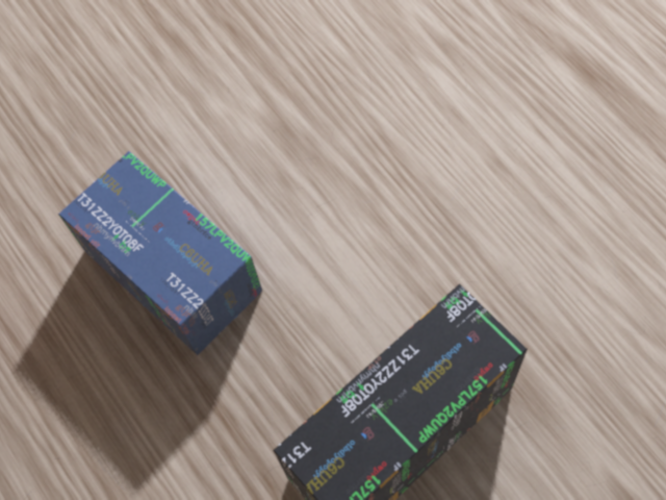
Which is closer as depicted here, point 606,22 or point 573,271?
point 573,271

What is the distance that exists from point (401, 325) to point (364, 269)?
53 millimetres

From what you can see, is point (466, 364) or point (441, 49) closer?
point (466, 364)

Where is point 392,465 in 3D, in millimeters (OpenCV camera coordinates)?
(36, 130, 604)

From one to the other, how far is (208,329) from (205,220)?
0.08 m

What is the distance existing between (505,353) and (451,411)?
5.1 centimetres

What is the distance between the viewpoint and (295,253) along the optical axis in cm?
76.8

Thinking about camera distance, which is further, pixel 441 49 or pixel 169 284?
pixel 441 49

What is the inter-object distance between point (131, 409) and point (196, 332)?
0.253ft

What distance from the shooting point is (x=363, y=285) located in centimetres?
75.4

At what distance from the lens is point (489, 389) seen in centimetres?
63.4

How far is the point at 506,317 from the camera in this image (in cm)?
73.8

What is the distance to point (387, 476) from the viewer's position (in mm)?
602

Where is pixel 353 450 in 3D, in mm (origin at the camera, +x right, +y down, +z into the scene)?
(12, 122, 609)

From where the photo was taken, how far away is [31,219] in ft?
2.60

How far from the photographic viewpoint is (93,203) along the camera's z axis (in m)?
0.72

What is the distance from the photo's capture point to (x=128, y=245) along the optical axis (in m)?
0.70
